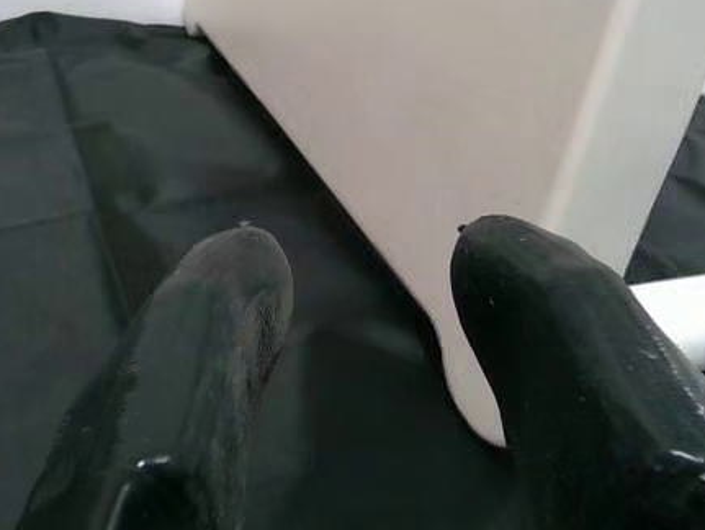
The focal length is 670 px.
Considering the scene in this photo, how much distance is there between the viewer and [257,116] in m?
0.43

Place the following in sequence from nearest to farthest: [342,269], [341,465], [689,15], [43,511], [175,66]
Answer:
[43,511] < [689,15] < [341,465] < [342,269] < [175,66]

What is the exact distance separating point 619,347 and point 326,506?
5.94 inches

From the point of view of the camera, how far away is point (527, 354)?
0.253 feet

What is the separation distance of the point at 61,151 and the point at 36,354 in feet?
0.54

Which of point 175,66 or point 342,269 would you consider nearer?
point 342,269

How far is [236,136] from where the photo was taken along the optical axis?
398mm

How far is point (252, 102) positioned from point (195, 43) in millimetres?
121

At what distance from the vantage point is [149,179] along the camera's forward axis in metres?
0.34

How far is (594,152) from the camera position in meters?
0.18

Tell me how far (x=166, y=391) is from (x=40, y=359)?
0.647 ft

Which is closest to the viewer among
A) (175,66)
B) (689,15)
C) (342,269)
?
(689,15)

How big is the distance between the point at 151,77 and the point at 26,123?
103mm

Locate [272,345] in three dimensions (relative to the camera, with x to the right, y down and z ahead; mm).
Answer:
(-11, 11, 94)

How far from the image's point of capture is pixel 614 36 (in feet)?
0.51

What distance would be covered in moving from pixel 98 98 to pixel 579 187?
1.102 ft

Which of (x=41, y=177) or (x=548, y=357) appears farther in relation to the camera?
(x=41, y=177)

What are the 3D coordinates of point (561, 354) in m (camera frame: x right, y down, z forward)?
(0.021, 0.009, 0.070)

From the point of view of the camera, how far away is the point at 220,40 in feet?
1.58

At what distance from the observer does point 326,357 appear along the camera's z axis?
0.25 meters

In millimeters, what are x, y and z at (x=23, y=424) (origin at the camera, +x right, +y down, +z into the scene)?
(-105, 51, 210)

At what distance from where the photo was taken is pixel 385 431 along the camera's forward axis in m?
0.22

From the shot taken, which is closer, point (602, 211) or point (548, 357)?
point (548, 357)
